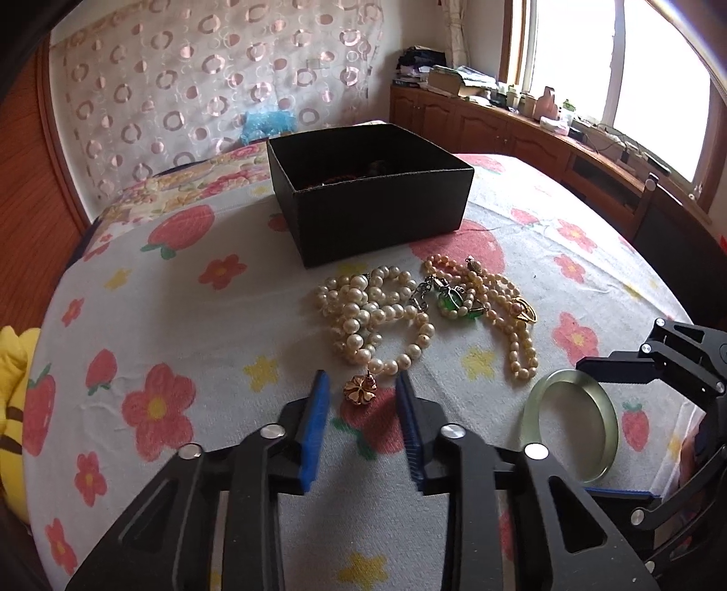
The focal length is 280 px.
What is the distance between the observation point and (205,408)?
0.12 metres

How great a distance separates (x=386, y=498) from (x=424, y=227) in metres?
0.17

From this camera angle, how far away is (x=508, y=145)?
3.684ft

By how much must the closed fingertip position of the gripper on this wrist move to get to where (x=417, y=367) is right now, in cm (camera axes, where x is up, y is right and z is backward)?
(0.6, 2.7, -0.6)

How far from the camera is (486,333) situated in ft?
0.49

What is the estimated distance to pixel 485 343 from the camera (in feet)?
0.48

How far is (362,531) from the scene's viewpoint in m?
0.09

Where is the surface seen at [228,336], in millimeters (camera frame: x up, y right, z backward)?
(-15, -76, -146)

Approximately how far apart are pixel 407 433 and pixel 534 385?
0.09 m

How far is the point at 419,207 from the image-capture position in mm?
176

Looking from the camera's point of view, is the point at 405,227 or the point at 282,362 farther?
the point at 405,227

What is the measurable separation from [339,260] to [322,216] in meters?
0.04

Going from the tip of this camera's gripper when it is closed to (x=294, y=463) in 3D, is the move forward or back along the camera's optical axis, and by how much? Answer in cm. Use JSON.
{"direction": "back", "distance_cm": 6.0}

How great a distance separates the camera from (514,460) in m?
0.07

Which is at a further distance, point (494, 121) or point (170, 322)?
point (494, 121)

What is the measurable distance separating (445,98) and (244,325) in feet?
6.09

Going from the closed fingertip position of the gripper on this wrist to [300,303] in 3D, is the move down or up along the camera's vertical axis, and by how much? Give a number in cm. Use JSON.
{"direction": "up", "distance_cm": 3.8}

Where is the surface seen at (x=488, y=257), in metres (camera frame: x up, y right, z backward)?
(0.038, 0.094, -0.192)

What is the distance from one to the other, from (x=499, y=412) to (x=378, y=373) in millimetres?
64

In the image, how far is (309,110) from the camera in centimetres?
160.0

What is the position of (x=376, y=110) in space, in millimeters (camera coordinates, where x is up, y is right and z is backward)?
(1560, 109, -1788)

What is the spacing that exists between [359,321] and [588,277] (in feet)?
0.69

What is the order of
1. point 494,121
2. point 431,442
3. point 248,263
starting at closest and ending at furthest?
1. point 431,442
2. point 248,263
3. point 494,121

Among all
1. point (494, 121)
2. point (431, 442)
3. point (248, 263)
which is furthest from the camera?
point (494, 121)

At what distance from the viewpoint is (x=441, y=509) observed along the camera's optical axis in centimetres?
9.2

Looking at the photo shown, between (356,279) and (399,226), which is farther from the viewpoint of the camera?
(399,226)

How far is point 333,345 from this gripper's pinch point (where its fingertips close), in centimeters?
2.5
